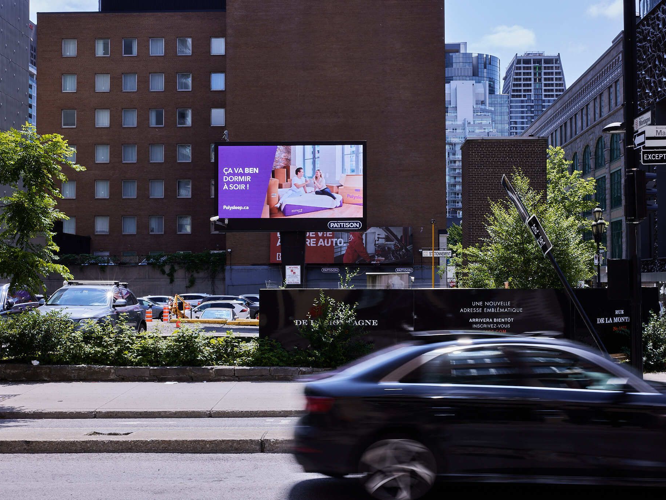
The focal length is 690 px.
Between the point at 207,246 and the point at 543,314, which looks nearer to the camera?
the point at 543,314

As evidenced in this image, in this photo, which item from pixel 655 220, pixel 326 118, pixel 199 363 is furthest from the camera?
pixel 326 118

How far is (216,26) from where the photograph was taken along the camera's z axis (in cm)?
5988

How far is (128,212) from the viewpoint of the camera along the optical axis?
60.3 m

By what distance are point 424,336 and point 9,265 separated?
25.3 ft

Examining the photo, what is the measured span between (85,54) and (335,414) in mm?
60676

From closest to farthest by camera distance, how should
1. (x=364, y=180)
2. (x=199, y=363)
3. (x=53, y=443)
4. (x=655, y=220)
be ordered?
(x=53, y=443)
(x=199, y=363)
(x=364, y=180)
(x=655, y=220)

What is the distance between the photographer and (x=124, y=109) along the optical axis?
6001 centimetres

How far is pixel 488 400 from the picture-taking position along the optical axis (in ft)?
19.1

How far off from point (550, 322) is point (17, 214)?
35.1ft

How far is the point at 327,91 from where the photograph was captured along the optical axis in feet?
177

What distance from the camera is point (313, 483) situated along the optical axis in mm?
6689

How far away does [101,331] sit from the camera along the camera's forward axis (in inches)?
554

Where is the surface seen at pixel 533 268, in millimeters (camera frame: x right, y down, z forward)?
(5796, 546, 20082)

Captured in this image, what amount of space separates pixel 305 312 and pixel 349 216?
22.7 feet

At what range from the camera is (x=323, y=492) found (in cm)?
639

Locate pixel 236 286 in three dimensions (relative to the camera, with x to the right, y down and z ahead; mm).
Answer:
(-7539, 2840, 53648)

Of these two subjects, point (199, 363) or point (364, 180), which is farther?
point (364, 180)

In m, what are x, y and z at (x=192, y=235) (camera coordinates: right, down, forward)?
(-12.40, -1.28, 60.62)

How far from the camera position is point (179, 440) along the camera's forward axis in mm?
8162

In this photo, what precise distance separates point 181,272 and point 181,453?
50139 mm

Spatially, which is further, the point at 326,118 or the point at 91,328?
the point at 326,118

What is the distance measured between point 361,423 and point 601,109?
66.8m
